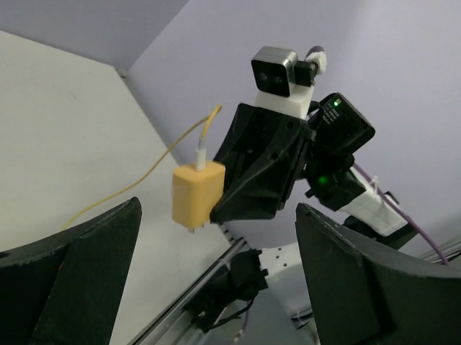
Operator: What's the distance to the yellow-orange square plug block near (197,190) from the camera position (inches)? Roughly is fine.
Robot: The yellow-orange square plug block near (197,190) sits about 8 inches away.
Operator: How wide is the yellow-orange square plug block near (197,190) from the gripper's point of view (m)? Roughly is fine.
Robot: It measures about 0.04 metres.
